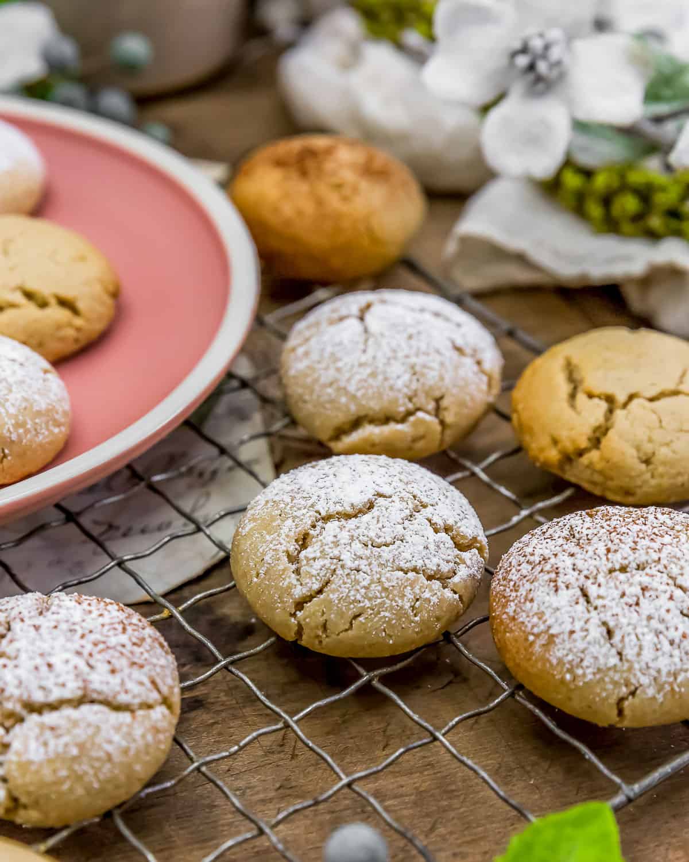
Where along the depth axis is the golden brown cookie at (359, 555), counting from the camera (millimetres)? Number only.
305
Tell me the distance from the camera to the green leaf at (606, 146). (in millimetres) Number only.
390
More than 700 millimetres between the camera and the flower petal at (527, 134)? (Y/N)
N
Not the pixel distance, the real one: how far is the spot at pixel (194, 251) from the flower petal at (527, 134) (millimetres)? Number only.
88
checking depth order, the spot at pixel (24, 703) or the spot at pixel (181, 195) nearer the camera?
spot at pixel (24, 703)
From the camera, how far is the spot at pixel (194, 251) (millimetres)? Number only.
383
How distant is the green leaf at (606, 146) from the golden brown cookie at (359, 555) (millimetres)? Number only.
145
Is it more than 500 millimetres from the camera to the spot at pixel (641, 260)? (Y/N)
N
